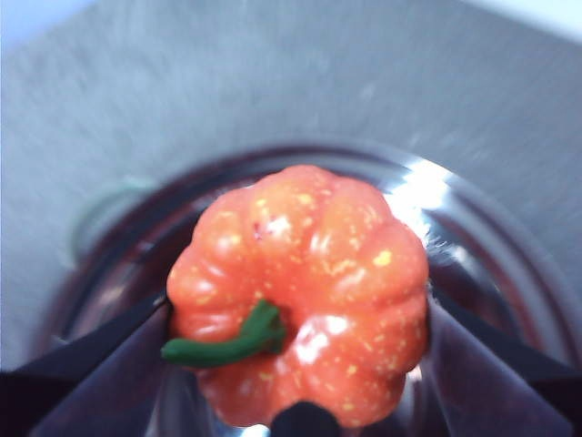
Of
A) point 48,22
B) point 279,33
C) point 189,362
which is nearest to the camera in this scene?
point 189,362

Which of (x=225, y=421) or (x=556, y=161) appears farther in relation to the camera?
(x=556, y=161)

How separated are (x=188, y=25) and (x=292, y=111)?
0.226 metres

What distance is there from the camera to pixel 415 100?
425mm

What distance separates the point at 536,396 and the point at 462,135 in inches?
13.71

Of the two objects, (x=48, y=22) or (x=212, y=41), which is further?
(x=48, y=22)

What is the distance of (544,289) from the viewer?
0.178 metres

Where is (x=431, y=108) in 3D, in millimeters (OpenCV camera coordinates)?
(135, -110, 416)

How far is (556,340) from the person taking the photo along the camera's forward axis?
16.9 cm

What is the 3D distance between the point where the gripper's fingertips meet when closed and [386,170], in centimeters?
10.9

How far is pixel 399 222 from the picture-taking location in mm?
128

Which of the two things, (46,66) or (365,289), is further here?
(46,66)

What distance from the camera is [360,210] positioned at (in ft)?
0.392

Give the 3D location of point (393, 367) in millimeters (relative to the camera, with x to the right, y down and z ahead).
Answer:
(26, 41, 112)

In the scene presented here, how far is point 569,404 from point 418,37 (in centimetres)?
47.6

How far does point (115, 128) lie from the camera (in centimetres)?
45.6

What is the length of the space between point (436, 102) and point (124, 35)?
41.5cm

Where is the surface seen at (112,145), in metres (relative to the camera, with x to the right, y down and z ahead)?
(-0.200, -0.077, 0.444)

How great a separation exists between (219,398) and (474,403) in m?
0.070

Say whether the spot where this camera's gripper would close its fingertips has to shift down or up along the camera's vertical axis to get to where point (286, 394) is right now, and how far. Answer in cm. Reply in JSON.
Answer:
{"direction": "down", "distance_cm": 2.4}

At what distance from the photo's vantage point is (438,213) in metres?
0.205

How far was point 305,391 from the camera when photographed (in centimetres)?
11.4

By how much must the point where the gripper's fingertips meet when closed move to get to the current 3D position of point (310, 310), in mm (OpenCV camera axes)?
(4, 1, -16)

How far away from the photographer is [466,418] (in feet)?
0.362

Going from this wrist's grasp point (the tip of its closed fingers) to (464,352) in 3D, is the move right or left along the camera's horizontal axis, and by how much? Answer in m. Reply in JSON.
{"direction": "right", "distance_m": 0.044}

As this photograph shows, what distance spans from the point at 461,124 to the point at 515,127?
4.8cm

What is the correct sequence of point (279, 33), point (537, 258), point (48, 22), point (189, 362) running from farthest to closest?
point (48, 22) > point (279, 33) > point (537, 258) > point (189, 362)
